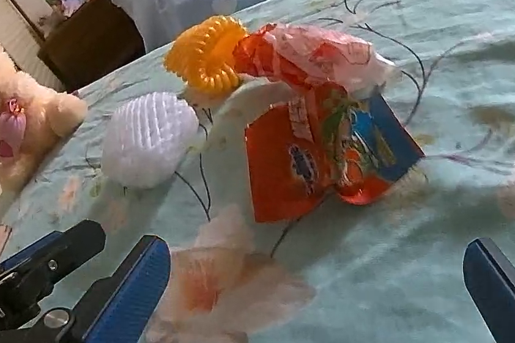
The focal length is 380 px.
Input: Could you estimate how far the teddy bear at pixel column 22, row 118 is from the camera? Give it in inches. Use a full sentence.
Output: From where the picture was taken, the teddy bear at pixel column 22, row 118 is about 15.8 in away.
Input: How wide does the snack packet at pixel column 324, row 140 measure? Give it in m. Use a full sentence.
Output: The width across the snack packet at pixel column 324, row 140 works out to 0.054 m.
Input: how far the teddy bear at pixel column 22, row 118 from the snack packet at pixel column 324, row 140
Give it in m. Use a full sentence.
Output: The segment joining the teddy bear at pixel column 22, row 118 and the snack packet at pixel column 324, row 140 has a length of 0.461 m.
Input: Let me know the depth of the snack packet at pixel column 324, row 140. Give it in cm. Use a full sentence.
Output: The camera sees the snack packet at pixel column 324, row 140 at a depth of 17.9 cm.
